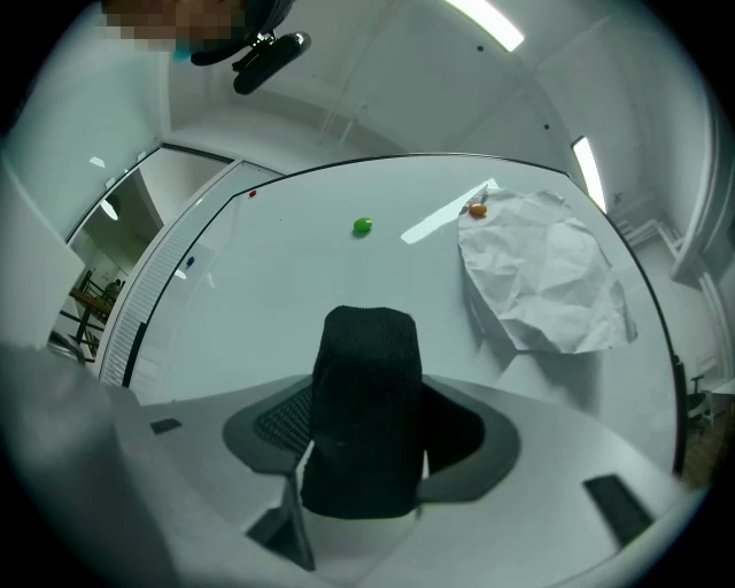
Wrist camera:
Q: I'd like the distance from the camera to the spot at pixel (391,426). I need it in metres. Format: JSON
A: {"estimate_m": 0.083}
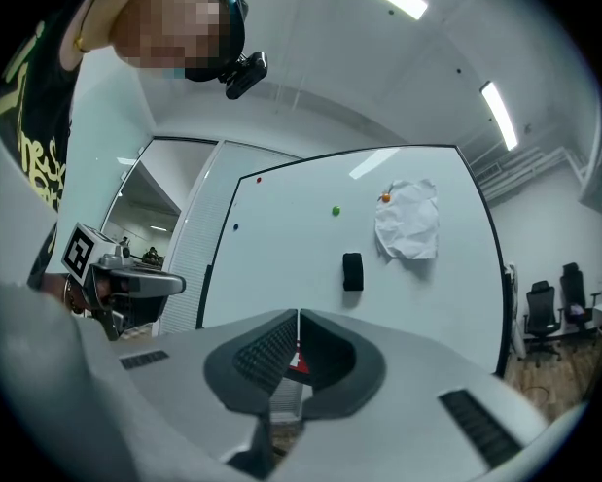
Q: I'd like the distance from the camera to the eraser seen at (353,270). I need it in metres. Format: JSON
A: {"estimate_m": 0.402}
